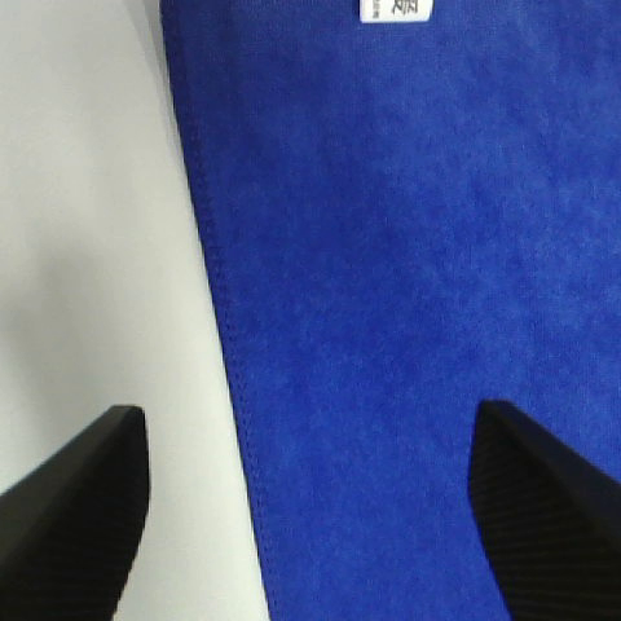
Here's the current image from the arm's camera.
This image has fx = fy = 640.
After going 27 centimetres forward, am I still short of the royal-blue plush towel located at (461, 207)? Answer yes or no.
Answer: no
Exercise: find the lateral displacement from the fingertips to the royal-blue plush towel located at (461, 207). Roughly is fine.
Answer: 0.06 metres to the right
